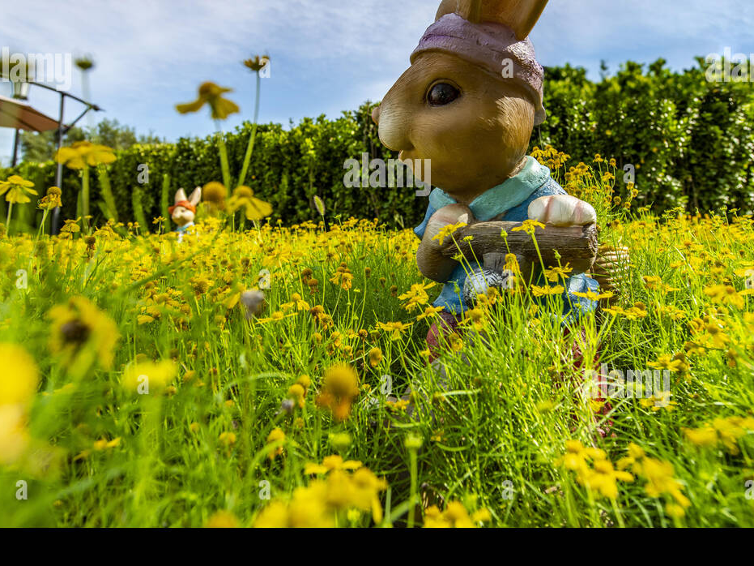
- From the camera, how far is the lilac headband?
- It's about 529 mm away.
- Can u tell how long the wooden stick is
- I'd put the wooden stick at 133 mm.
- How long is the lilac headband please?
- I'd guess 119 mm.
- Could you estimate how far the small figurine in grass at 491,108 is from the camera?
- Maybe 525 mm.
